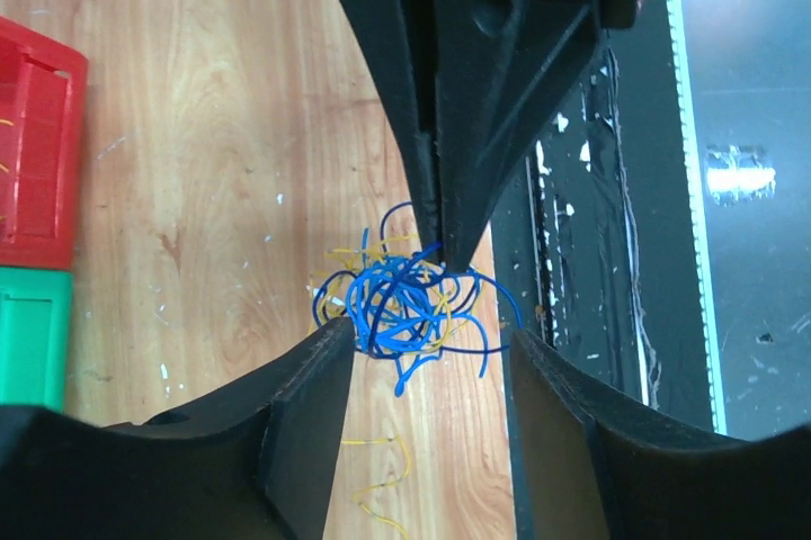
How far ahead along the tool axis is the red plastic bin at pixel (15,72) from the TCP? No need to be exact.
About 17 centimeters, forward only.

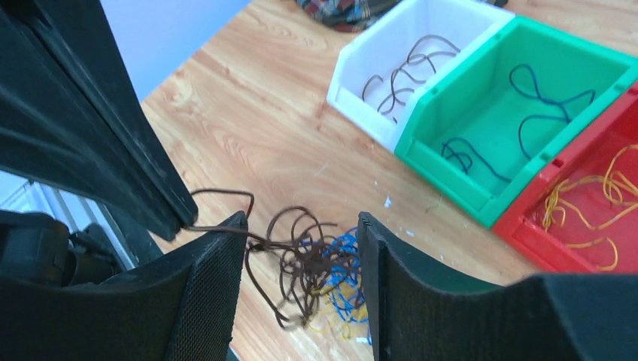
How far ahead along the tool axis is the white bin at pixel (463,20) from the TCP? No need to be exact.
About 29 centimeters, forward only.

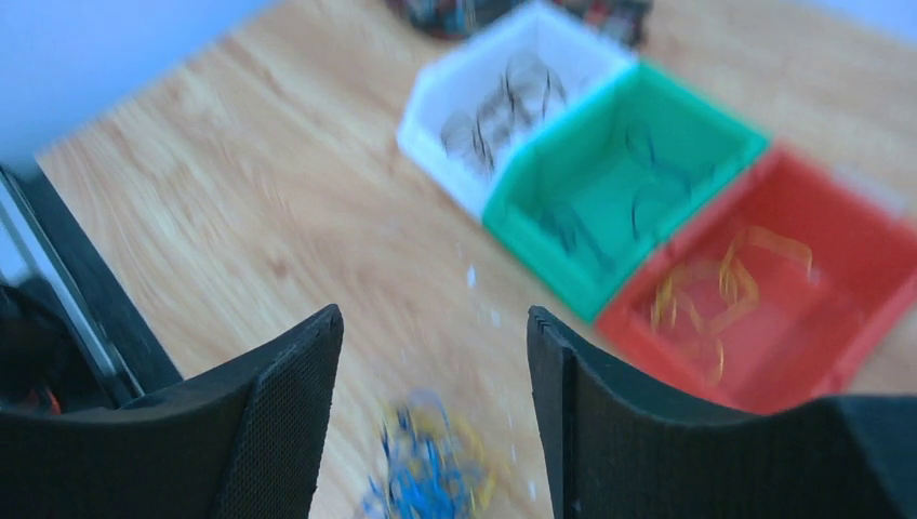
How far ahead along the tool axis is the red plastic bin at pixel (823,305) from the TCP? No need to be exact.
About 12 centimeters, forward only.

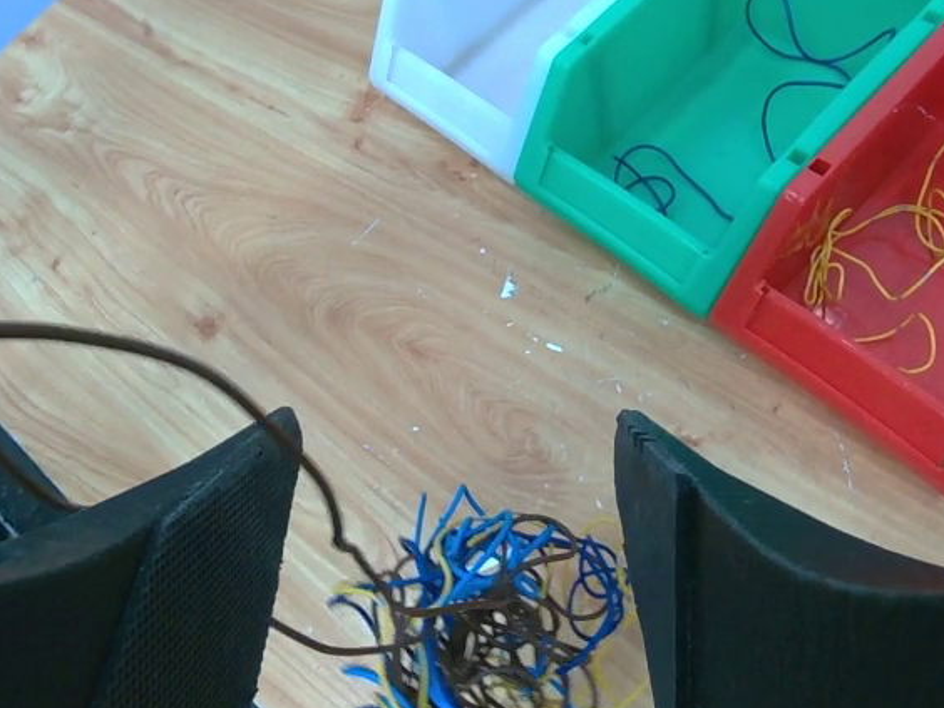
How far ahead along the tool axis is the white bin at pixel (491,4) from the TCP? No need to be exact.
About 35 centimeters, forward only.

